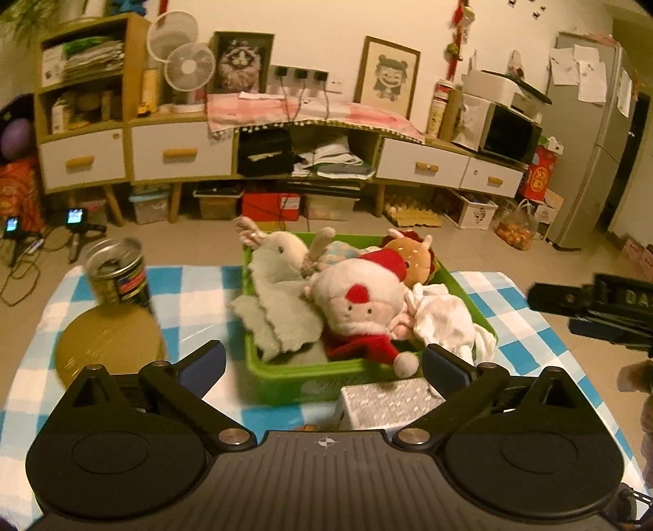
Tell me how far into the scene the checked counter at column 192, row 286 sits, measured from the camera.
a: 23.0cm b: 36.1cm
b
Tell me how far into the scene the pale green toy at column 278, row 294 sits, measured from the camera.
a: 27.8cm b: 5.9cm c: 9.9cm d: 16.6cm
a
Depth estimate for the bin at column 294, row 386, please.
a: 9.7cm b: 15.2cm c: 36.7cm d: 23.6cm
d
The silver box at column 388, row 402 and the Santa toy at column 359, row 302: which of them is farther from the lens?
a: the Santa toy b: the silver box
a
What's the depth to the tin can at column 118, row 274?
a: 17.9cm b: 11.6cm
a
Looking at this photo, what's the depth of the surface at column 492, row 92?
a: 199.9cm b: 104.5cm
b
How far away does the surface at column 489, row 253 sit from the point where this was shot?
a: 129.7cm b: 78.0cm
a
How long would a straight line from the tin can at column 118, row 274 to the checked counter at column 192, row 286 be?
a: 18.3cm b: 31.2cm
a
